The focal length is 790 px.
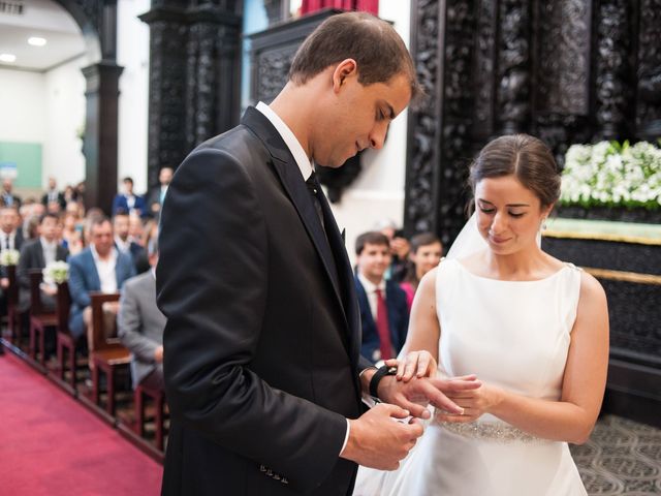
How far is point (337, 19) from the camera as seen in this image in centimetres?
162

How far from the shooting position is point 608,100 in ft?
20.1

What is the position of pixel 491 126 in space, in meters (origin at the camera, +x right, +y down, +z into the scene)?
(1.37, -1.03, 6.71)

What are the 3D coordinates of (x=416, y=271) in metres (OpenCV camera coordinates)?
(0.57, 0.15, 5.24)

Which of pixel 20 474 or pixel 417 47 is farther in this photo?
pixel 417 47

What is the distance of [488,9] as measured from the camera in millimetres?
6723

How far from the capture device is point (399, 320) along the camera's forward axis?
4.62 meters

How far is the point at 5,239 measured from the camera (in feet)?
30.5

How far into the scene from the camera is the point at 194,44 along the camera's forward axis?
38.0 ft

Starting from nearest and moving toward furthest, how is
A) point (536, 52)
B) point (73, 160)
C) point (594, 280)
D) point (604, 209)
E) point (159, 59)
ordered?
point (594, 280) → point (604, 209) → point (536, 52) → point (159, 59) → point (73, 160)

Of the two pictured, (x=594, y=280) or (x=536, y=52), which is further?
(x=536, y=52)

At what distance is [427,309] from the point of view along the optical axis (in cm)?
236

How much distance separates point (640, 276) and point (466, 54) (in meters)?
2.66

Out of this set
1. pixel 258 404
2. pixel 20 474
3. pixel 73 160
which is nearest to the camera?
pixel 258 404

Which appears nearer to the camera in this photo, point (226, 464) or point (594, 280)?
point (226, 464)

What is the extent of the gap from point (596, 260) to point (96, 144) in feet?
34.2

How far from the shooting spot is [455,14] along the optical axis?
6711mm

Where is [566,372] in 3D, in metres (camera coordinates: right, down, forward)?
(0.64, 0.34, 2.13)

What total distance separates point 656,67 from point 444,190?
190cm

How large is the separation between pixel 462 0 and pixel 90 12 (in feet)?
28.9

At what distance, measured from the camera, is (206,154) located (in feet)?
4.80

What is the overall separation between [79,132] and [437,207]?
506 inches

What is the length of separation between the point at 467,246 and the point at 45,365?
5481 mm
